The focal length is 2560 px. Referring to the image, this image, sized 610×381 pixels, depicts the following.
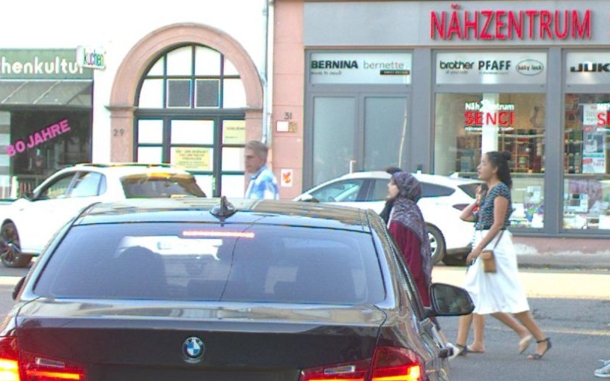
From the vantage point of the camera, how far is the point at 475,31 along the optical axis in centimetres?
4445

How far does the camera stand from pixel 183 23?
154 ft

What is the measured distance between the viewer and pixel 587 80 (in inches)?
1724

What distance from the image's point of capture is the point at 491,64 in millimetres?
44504

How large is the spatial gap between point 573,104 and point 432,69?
275cm

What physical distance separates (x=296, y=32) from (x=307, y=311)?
1466 inches

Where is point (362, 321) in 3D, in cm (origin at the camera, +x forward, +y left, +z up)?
(882, -20, -45)

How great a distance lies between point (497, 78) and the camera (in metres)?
44.4

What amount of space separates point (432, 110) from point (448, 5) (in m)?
1.84

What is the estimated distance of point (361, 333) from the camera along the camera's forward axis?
28.4ft

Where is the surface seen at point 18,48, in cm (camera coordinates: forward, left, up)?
(4828, 537, 265)

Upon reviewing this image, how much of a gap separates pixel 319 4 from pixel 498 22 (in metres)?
3.40

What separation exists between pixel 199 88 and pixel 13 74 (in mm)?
3848

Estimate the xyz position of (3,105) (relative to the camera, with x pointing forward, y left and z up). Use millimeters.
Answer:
(48573, 5671, 1593)

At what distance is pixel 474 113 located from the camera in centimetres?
4644

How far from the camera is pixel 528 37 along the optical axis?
145 ft

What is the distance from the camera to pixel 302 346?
28.0 ft
